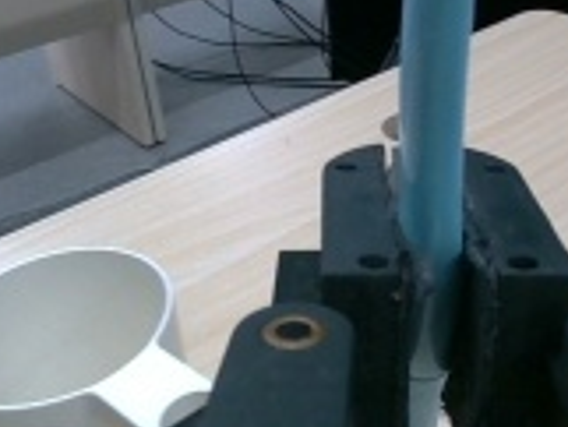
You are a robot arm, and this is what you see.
[INFO] farther target (the stick at (439, 51), pixel (149, 22)): pixel (149, 22)
[INFO] distance from camera to pixel (29, 238) (centimeters): 47
[INFO] pixel (114, 358) z distance from camera (centimeters): 30
[INFO] proximity winner pixel (386, 5) vs pixel (273, 104): pixel (386, 5)
[INFO] Euclidean distance the stick at (439, 51) to pixel (29, 238) (centimeters): 43
[INFO] deeper of pixel (44, 97) and pixel (192, 231): pixel (44, 97)
[INFO] pixel (273, 104) / pixel (44, 97) distance (centimeters): 68
